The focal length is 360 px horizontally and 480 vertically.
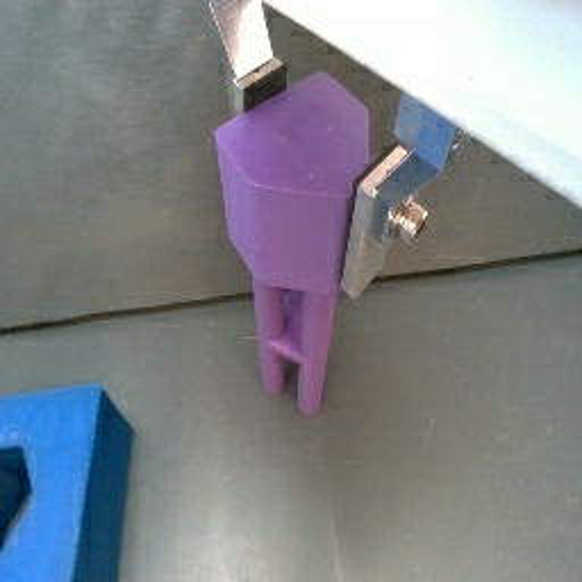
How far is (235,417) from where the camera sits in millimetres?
237

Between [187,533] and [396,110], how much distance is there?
0.828ft

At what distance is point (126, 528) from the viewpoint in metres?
0.206

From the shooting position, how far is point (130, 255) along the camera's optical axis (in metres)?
0.261

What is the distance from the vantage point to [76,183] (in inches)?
9.80

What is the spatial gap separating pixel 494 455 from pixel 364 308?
0.111 metres

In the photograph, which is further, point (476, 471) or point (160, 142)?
point (160, 142)

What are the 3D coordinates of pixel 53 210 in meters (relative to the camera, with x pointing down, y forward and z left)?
(-0.044, 0.251, 0.164)

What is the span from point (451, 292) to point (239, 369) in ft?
0.562

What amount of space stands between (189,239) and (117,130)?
74 mm

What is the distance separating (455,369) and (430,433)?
43mm

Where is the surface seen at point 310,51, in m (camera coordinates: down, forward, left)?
(-0.127, 0.246, -0.018)

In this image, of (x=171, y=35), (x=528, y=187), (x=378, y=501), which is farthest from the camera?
(x=528, y=187)

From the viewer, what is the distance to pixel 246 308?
275 millimetres

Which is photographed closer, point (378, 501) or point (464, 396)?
point (378, 501)

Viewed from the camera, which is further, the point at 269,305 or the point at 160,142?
the point at 160,142

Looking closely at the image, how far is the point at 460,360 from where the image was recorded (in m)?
0.254

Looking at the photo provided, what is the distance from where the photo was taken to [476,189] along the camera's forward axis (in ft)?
0.897

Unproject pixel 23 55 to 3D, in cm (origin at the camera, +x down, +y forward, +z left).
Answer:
(-11.8, 23.3, 17.2)

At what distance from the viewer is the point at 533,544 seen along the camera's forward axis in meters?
0.201

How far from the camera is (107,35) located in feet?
0.772

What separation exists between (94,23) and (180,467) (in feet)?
0.737

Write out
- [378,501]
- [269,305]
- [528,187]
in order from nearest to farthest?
[269,305] < [378,501] < [528,187]
